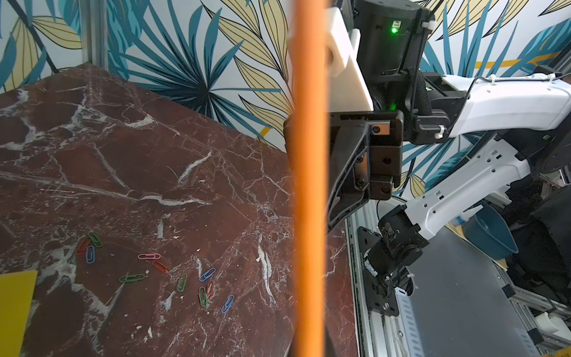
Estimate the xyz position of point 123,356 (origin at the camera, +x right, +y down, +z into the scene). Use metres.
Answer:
(-0.182, 0.190, 0.305)

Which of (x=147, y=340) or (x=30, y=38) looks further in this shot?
(x=30, y=38)

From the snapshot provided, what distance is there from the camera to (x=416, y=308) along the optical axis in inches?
20.20

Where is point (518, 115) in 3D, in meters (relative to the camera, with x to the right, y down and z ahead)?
(0.304, -0.077, 0.300)

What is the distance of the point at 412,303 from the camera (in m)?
0.52

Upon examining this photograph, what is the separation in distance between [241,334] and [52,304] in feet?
0.73

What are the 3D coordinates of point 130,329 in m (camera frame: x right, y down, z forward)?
(-0.185, 0.172, 0.324)

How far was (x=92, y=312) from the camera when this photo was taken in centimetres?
32.4

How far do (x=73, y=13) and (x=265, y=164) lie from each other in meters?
0.51

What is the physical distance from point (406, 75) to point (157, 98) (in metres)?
0.62

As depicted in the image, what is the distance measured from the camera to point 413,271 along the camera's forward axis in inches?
23.24

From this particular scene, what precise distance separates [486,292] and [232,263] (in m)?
0.69

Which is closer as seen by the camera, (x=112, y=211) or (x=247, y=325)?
(x=247, y=325)

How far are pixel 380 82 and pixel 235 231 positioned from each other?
35.4 centimetres

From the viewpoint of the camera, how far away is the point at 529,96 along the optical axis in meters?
0.29

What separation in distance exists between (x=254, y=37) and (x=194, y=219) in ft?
1.38

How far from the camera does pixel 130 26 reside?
65.2 cm

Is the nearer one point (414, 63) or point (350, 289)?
point (414, 63)

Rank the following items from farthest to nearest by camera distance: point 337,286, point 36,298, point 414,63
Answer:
point 337,286, point 36,298, point 414,63

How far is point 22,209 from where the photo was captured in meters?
0.38

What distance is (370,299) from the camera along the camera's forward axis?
476mm

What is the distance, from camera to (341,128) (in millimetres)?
189

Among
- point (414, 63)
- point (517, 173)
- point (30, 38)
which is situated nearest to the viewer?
point (414, 63)
